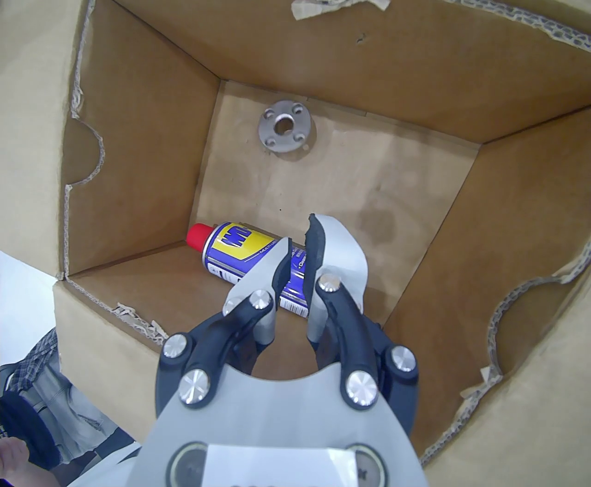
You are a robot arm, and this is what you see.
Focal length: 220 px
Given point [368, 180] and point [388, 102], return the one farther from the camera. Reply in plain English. It would be point [368, 180].
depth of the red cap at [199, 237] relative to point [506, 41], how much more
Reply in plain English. 7.0 inches farther.
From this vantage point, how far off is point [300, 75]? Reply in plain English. It's roughly 7.2 inches from the lens.
